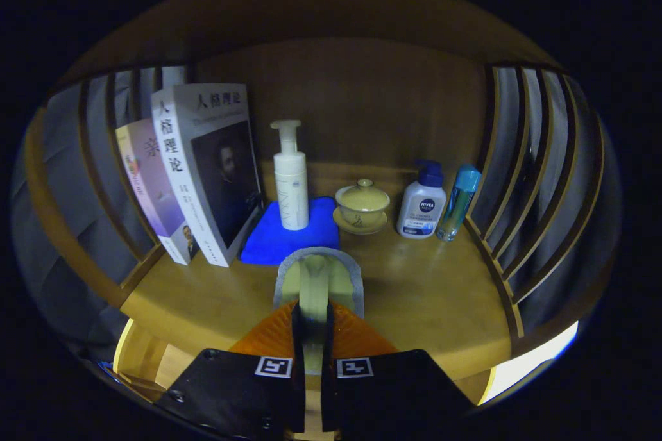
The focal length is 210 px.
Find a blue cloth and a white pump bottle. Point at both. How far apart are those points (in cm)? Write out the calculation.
Blue cloth: pixel (272, 243), depth: about 27.6 cm
White pump bottle: pixel (289, 159), depth: about 25.0 cm
Offset in the image plane: about 12.4 cm
Depth offset = 27.6 - 25.0 = 2.6 cm
Distance = sqrt(offset in the image plane^2 + depth offset^2) = sqrt(12.4^2 + 2.6^2) = 12.7 cm
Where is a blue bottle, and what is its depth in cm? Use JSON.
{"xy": [469, 175], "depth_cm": 22.1}
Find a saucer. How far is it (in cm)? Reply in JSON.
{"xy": [343, 224], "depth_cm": 32.1}
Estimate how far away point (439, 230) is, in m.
0.304
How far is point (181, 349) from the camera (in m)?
0.152
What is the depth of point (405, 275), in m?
0.252
